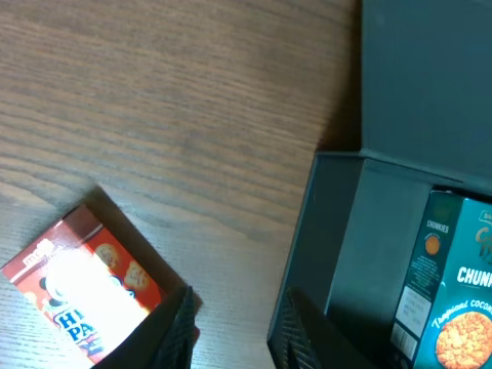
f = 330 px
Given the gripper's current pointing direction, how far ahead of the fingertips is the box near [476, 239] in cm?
15.3 cm
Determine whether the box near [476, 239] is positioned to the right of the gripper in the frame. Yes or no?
Yes
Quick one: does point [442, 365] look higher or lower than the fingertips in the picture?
Lower
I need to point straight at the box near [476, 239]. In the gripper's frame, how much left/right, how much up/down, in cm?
Right by 19.7 cm; down by 8.7 cm
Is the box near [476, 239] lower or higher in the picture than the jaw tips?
Higher
